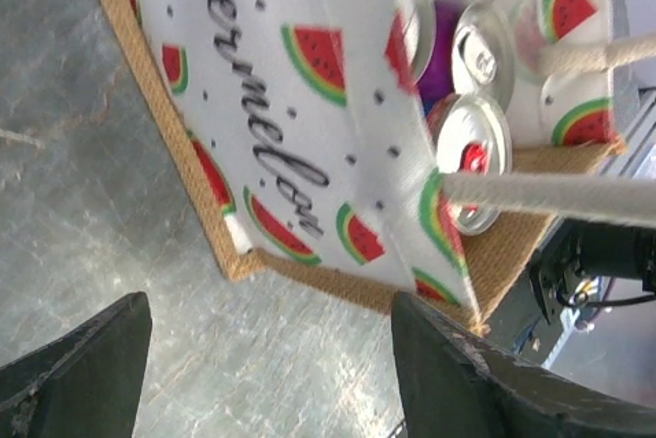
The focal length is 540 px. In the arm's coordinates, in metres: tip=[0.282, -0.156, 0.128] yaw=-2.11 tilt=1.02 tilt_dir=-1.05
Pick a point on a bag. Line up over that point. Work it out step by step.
Bag: at (302, 157)
Going straight down, the gripper lands at: (102, 265)
Offset right in the image ~ 0.042 m
Offset up in the image ~ 0.045 m
Image right, in the arm's axes = (cos(yaw), sin(yaw)) = (cos(-2.11), sin(-2.11)) = (-0.513, -0.858)
Image up, in the arm's axes = (-sin(yaw), cos(yaw)) = (0.858, -0.513)
Move = offset right * image right + offset up * image up = 0.042 * (-0.513, -0.858) + 0.045 * (0.858, -0.513) = (0.017, -0.059) m
New position = tip + move = (0.282, -0.156) + (0.017, -0.059) = (0.299, -0.215) m
Length of the move = sqrt(0.017**2 + (-0.059)**2) = 0.061 m
Already lined up (within 0.02 m)? 0.061 >= 0.02, so no
